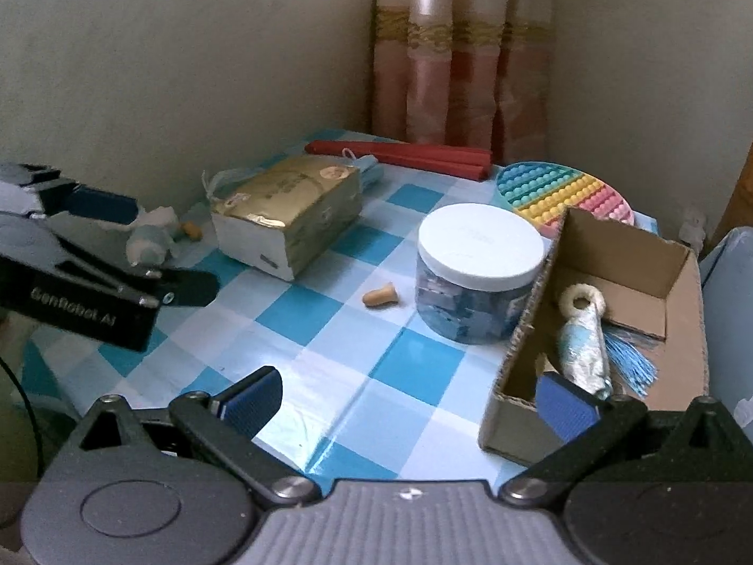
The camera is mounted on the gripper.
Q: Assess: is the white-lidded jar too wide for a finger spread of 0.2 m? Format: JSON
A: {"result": false}
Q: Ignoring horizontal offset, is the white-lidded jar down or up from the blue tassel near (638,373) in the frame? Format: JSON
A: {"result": "up"}
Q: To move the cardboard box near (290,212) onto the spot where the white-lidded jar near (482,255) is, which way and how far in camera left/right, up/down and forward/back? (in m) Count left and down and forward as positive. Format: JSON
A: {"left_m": -0.15, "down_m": 0.04, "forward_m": -0.05}
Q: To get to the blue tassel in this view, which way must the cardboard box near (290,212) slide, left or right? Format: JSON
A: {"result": "right"}
